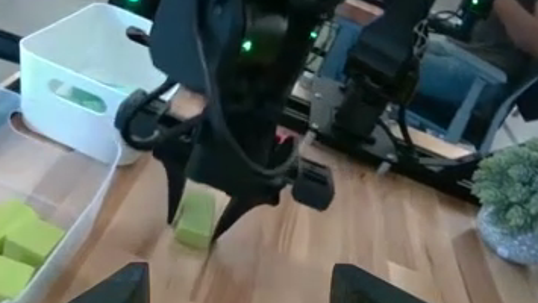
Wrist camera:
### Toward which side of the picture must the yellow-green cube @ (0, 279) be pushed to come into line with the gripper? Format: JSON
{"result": "right"}

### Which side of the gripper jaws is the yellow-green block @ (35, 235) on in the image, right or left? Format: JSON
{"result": "left"}

